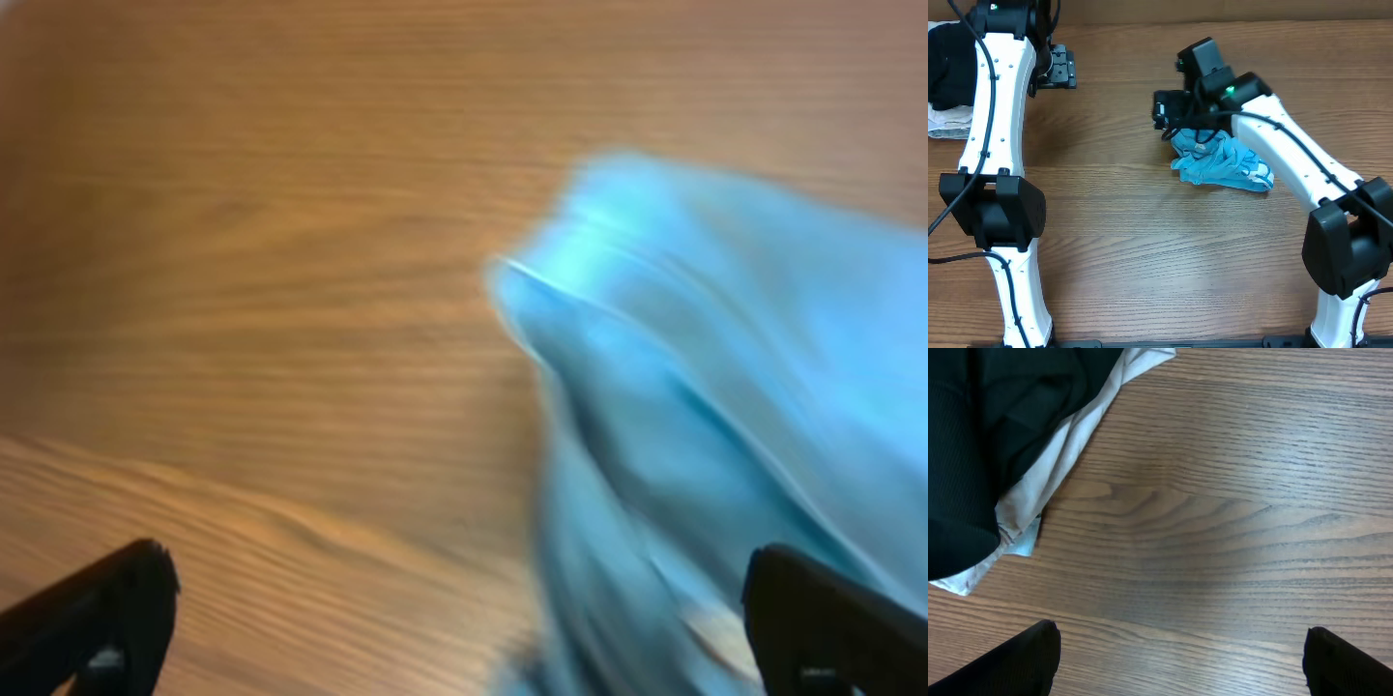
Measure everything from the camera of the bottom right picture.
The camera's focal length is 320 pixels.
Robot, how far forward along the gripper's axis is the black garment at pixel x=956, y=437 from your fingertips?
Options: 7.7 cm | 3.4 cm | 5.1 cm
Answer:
7.7 cm
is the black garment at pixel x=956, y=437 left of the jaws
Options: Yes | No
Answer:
Yes
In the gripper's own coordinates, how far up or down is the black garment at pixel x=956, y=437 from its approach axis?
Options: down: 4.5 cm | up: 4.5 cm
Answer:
up: 4.5 cm
